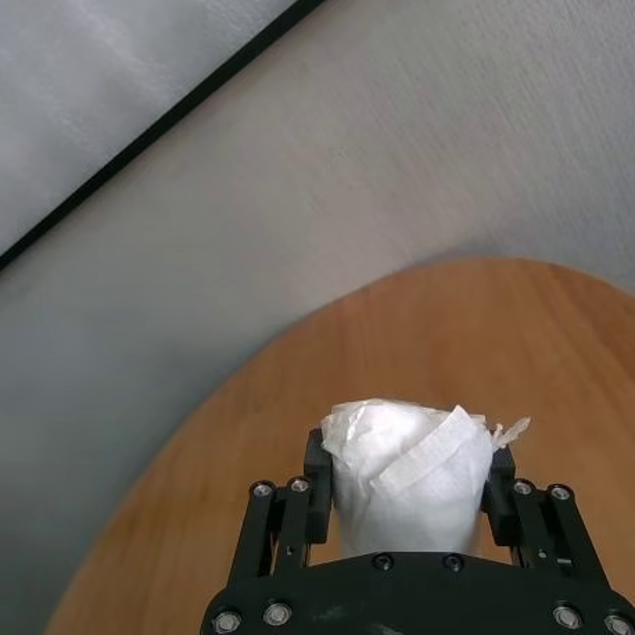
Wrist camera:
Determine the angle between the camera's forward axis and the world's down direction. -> 65 deg
